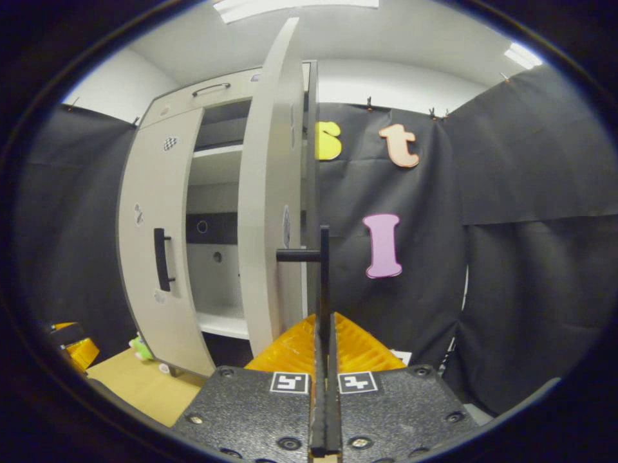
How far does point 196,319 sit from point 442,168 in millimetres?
1223

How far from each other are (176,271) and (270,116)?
1.388ft

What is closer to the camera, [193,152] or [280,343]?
[280,343]

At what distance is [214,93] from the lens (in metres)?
0.386

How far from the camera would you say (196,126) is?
1.268 feet

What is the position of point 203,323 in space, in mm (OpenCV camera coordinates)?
(-286, 272, 447)

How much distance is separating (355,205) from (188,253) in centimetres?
72.3

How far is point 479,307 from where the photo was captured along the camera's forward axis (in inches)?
26.39

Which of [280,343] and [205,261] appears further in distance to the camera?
[205,261]

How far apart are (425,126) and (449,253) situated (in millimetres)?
810

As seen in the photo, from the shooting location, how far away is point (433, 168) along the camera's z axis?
872 millimetres

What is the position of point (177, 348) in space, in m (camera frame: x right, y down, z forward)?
(-0.378, 0.367, 0.400)

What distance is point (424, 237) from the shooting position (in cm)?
86.3

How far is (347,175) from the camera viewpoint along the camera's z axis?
91.4 centimetres

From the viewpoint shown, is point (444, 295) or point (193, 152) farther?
point (444, 295)

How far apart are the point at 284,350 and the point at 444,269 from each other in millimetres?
1005

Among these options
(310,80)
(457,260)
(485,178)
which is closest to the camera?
(310,80)

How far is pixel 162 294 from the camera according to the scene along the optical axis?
0.389 m

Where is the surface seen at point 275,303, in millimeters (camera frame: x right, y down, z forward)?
(-23, 56, 133)

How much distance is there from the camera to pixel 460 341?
74.2 cm

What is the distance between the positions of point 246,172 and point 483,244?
1.007m

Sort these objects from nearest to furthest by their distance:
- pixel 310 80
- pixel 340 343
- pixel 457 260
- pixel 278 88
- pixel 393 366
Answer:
pixel 393 366, pixel 340 343, pixel 278 88, pixel 310 80, pixel 457 260

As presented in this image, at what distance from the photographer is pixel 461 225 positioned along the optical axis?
2.688 feet
